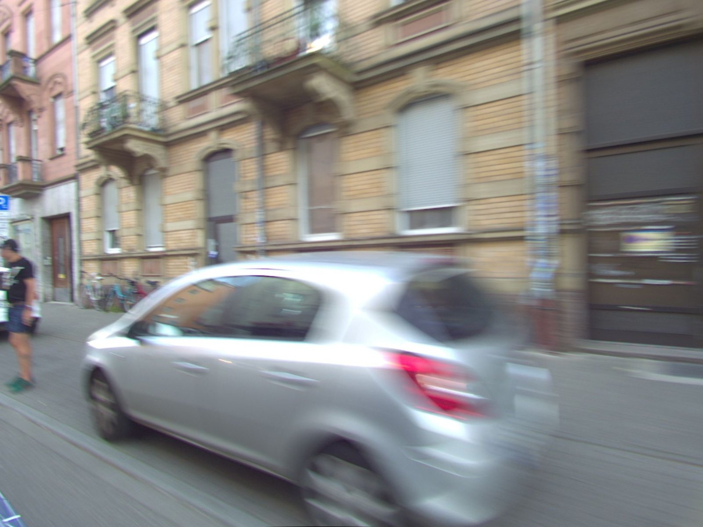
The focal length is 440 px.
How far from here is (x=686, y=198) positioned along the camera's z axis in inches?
216

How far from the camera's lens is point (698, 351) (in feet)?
17.5

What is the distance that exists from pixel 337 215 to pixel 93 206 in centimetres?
901

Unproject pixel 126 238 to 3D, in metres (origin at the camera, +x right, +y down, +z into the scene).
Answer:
(-6.35, -0.68, 11.98)

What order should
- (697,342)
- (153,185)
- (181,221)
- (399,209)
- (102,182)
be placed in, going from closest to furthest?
(697,342), (399,209), (181,221), (153,185), (102,182)

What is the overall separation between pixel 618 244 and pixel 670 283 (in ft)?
2.29

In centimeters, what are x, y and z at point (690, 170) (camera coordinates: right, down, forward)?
(399, -107, 545)

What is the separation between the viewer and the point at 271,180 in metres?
8.80

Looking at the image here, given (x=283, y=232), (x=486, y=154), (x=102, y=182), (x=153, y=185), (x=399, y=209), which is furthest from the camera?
(x=102, y=182)

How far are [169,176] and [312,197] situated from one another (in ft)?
14.5

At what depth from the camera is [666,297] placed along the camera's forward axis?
559cm

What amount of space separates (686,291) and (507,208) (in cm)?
227

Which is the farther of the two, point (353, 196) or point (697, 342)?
point (353, 196)

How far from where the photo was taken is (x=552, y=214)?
19.6ft

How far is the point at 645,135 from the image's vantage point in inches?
220

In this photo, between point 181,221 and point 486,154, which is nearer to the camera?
point 486,154

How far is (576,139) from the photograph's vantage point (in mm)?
5999

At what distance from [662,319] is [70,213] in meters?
15.5

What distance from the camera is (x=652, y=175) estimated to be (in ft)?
18.5

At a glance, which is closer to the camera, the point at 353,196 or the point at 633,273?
the point at 633,273

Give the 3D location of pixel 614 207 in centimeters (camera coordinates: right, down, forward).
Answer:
(337, -70, 589)

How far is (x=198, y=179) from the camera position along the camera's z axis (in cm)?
1016

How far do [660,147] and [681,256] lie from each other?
131 centimetres
